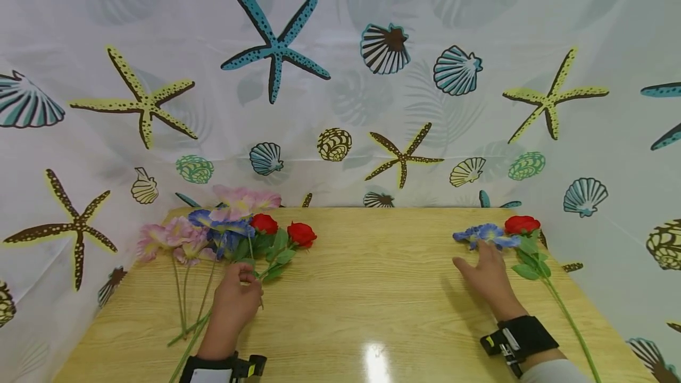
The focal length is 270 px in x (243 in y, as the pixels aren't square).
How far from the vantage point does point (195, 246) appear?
23.54 inches

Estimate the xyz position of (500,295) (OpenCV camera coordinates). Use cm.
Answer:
(26.6, 19.1, 44.0)

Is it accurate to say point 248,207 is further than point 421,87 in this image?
No

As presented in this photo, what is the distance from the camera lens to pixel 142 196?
24.57 inches

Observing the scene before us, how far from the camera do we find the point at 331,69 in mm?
510

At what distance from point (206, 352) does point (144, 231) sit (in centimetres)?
40.2

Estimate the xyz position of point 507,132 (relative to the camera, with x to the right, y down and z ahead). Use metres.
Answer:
(0.399, -0.152, 0.630)

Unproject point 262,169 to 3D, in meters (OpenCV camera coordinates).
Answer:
(-0.193, -0.060, 0.676)

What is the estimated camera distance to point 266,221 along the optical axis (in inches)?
25.83

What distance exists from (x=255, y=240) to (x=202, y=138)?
0.953 feet

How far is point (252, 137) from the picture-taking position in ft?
2.019

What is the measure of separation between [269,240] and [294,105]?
0.356 m

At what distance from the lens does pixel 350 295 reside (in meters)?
0.559

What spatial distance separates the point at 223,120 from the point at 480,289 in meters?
0.628

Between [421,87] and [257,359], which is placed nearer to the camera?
[257,359]

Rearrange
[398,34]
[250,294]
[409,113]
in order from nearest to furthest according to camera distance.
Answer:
[250,294] < [398,34] < [409,113]

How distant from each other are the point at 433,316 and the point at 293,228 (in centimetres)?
36.1

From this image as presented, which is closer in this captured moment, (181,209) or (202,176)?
(202,176)

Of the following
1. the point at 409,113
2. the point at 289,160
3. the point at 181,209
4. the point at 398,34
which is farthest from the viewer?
the point at 181,209

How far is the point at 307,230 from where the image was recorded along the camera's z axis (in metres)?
0.632

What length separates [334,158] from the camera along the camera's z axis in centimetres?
65.7

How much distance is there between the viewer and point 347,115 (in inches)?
22.92

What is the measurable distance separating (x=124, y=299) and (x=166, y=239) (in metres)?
0.144
